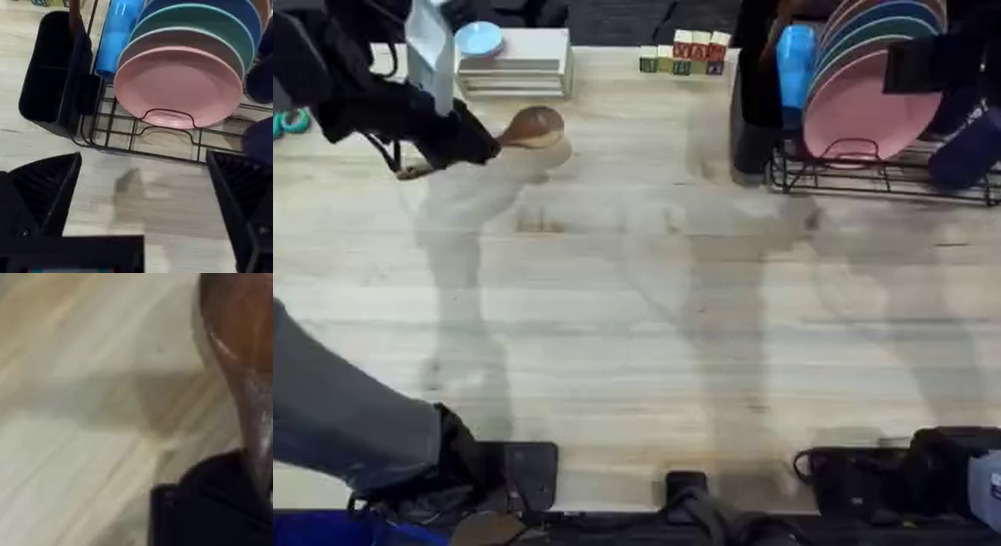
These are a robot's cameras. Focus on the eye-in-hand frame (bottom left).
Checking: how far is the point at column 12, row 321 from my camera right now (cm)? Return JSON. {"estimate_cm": 28.9}
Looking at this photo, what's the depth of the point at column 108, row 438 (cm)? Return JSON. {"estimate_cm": 27.9}
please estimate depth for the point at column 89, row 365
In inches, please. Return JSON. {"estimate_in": 11.1}
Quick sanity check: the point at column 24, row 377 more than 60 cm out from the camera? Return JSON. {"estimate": false}
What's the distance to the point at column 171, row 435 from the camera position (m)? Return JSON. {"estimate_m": 0.275}
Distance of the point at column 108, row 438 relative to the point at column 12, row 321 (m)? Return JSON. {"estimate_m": 0.080}
